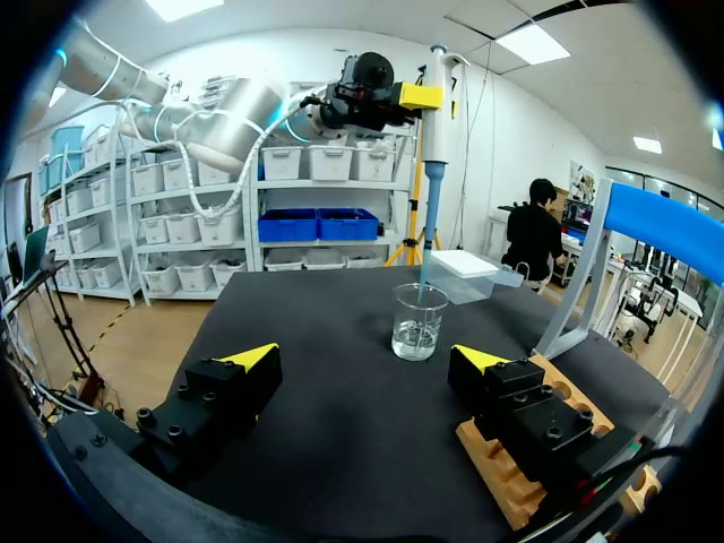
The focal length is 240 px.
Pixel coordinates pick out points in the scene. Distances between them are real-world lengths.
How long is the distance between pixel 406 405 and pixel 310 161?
5.332ft

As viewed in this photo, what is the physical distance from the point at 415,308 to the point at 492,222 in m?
2.400

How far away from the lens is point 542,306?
0.407m

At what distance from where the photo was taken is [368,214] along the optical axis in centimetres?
193.0

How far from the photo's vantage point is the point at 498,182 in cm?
243.8

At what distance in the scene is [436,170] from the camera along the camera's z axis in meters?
0.211

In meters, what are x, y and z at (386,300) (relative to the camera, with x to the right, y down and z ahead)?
(0.035, 0.065, 0.429)

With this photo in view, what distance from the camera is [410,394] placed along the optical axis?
0.228m

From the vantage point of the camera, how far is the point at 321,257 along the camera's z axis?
192.9cm

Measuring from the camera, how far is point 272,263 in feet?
5.920

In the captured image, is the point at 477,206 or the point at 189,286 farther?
the point at 477,206

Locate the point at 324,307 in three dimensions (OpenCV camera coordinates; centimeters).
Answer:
(-7.2, 7.2, 39.3)

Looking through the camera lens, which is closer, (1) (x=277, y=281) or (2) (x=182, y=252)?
(1) (x=277, y=281)

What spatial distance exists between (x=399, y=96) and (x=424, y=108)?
0.088 ft

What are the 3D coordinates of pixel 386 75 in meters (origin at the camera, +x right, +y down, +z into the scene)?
(0.026, -0.247, 0.240)

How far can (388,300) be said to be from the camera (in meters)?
0.429

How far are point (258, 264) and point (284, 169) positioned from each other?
0.708 meters

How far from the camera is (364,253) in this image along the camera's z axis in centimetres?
216.0

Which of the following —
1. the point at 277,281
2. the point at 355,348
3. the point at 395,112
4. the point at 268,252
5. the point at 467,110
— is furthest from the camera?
the point at 467,110

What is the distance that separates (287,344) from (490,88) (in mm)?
3239

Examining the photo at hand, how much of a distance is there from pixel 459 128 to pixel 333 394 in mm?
2661

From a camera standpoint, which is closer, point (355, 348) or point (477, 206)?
point (355, 348)

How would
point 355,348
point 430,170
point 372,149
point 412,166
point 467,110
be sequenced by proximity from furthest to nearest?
1. point 467,110
2. point 412,166
3. point 372,149
4. point 355,348
5. point 430,170
